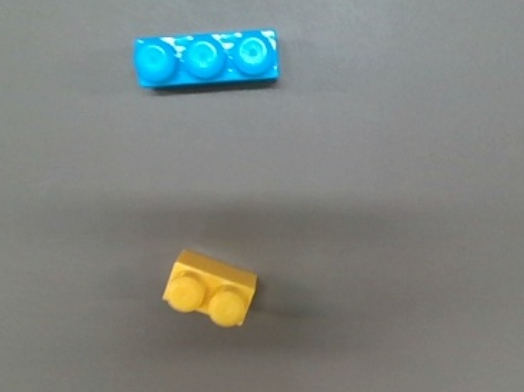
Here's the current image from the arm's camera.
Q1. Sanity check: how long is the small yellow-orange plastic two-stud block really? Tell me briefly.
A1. 6.3 centimeters.

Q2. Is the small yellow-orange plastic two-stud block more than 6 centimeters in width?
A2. no

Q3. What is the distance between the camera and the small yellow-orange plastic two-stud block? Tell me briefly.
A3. 41.2 centimeters from the camera.

